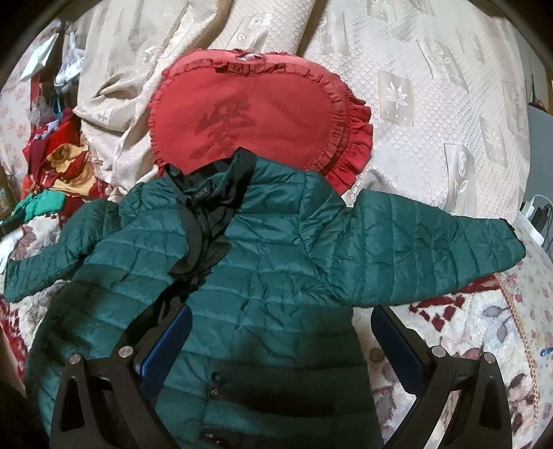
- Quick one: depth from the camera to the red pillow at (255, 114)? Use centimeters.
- about 29.4 centimeters
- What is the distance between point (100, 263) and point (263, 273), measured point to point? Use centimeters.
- about 28.4 centimeters
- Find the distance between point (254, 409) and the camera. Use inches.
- about 5.6 inches
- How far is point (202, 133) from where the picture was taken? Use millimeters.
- about 312 millimeters
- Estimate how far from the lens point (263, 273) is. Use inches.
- about 11.8 inches
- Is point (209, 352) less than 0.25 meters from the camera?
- yes
